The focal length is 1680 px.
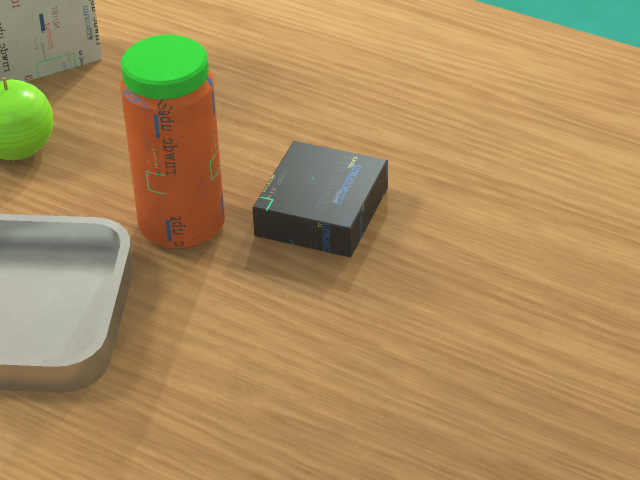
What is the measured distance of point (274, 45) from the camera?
1378mm

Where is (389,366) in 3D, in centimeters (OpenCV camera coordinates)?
(4.5, 8.3, 109.6)

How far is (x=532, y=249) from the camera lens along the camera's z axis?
1179 millimetres

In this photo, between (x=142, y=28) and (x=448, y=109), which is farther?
(x=142, y=28)

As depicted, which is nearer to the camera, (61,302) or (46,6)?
(61,302)

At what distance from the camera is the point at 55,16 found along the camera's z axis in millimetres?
1324

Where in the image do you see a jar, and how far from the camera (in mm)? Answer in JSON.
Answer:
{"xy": [172, 140], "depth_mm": 1119}

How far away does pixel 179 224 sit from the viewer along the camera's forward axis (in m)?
1.167

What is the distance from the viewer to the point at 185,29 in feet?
4.591

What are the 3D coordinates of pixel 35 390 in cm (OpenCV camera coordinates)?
(-18.4, 9.8, 108.6)

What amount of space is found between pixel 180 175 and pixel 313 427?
203 mm

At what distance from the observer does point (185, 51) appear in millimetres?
1117

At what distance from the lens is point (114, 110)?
1.316 meters

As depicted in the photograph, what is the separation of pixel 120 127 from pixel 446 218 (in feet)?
0.893

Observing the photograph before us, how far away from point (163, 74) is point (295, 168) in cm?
15.2

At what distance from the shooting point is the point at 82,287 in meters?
1.157

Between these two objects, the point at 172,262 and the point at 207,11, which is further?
the point at 207,11

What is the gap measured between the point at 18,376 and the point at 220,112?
1.049 feet
